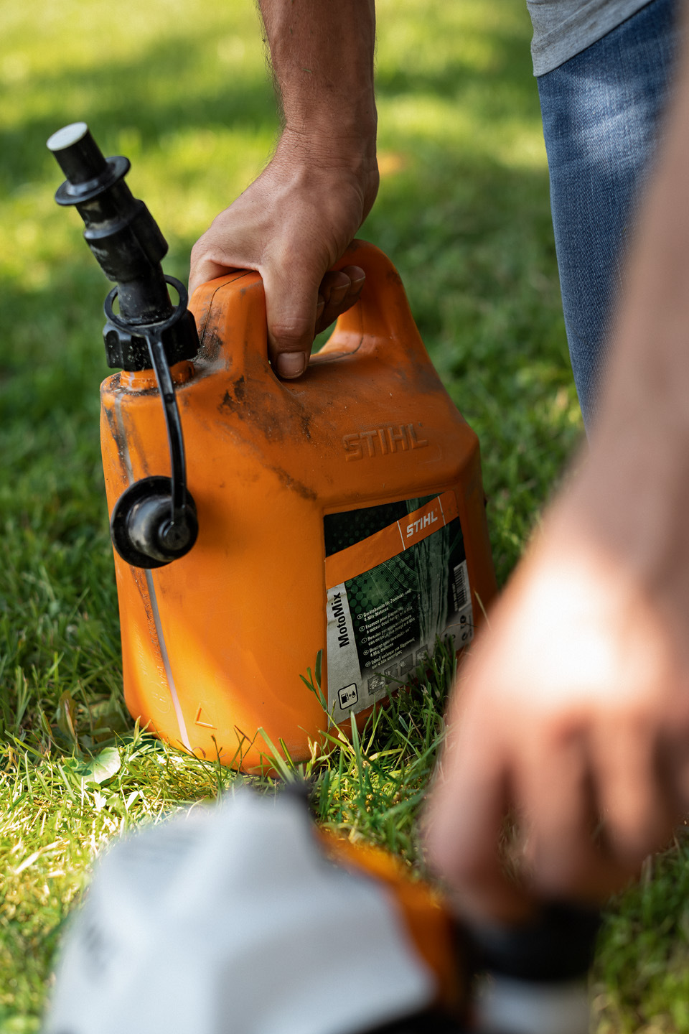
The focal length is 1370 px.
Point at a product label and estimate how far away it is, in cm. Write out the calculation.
Location: (392, 594)
Edges: (340, 721), (427, 497)
Apparent size = √((427 − 340)² + (721 − 497)²) = 240 px
Actual size ≈ 12.6 cm
Distance = focal length × actual size ÷ apparent size = 1370 × 12.6 ÷ 240 = 71.9 cm
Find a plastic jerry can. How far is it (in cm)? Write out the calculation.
Location: (296, 526)
Edges: (237, 766), (362, 241)
Apparent size = √((362 − 237)² + (766 − 241)²) = 540 px
Actual size ≈ 27.4 cm
Distance = focal length × actual size ÷ apparent size = 1370 × 27.4 ÷ 540 = 69.5 cm
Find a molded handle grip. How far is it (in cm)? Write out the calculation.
Location: (350, 333)
Edges: (197, 321), (410, 312)
Apparent size = √((410 − 197)² + (321 − 312)²) = 213 px
Actual size ≈ 12.1 cm
Distance = focal length × actual size ÷ apparent size = 1370 × 12.1 ÷ 213 = 77.8 cm
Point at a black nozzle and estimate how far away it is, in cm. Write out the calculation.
Location: (134, 336)
Edges: (85, 122), (174, 559)
Apparent size = √((174 − 85)² + (559 − 122)²) = 446 px
Actual size ≈ 20.8 cm
Distance = focal length × actual size ÷ apparent size = 1370 × 20.8 ÷ 446 = 63.9 cm
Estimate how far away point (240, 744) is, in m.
0.696
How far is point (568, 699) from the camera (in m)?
0.433
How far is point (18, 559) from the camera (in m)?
0.916
